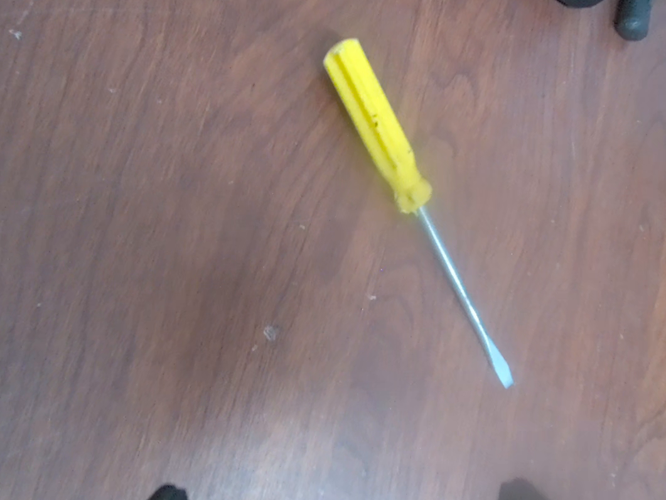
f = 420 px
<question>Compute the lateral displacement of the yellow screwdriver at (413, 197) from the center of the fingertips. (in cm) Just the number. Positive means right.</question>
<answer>+3</answer>
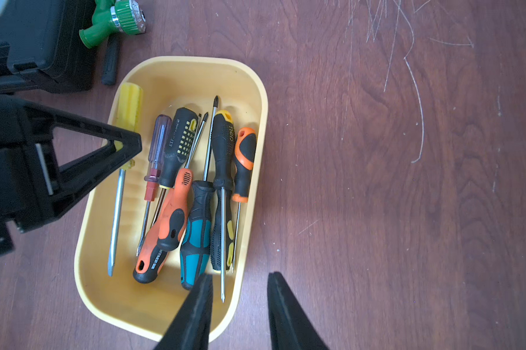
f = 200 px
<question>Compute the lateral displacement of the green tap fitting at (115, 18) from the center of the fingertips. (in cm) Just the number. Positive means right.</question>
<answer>-18</answer>
